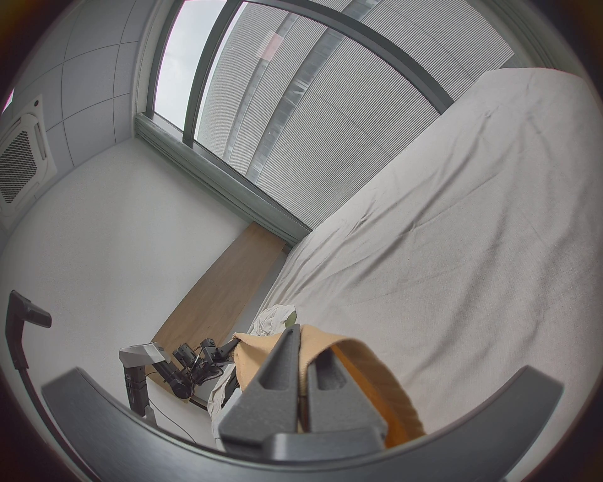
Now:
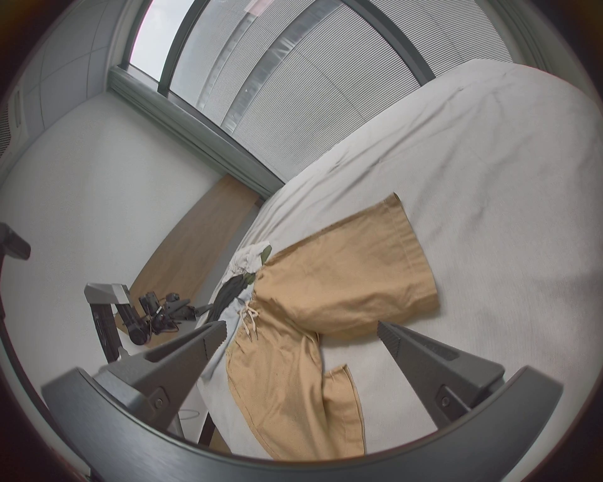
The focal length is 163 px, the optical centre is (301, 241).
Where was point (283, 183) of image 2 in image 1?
[309, 229]
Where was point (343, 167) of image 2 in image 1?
[371, 225]
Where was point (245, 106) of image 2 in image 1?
[266, 155]
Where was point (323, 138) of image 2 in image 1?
[347, 182]
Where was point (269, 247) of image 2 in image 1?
[295, 313]
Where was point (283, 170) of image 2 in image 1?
[308, 215]
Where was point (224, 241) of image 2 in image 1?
[250, 291]
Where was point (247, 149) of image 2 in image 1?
[272, 197]
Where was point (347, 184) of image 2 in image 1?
[378, 252]
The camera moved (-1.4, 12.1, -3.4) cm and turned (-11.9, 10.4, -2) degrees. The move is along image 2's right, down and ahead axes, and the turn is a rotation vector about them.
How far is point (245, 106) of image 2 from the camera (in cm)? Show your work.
Match in image 1: (266, 155)
Lens distortion: too large to triangulate
Depth by eye: about 101.9 cm
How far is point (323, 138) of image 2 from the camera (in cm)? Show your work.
Match in image 1: (347, 182)
Lens distortion: too large to triangulate
Depth by eye: about 109.0 cm
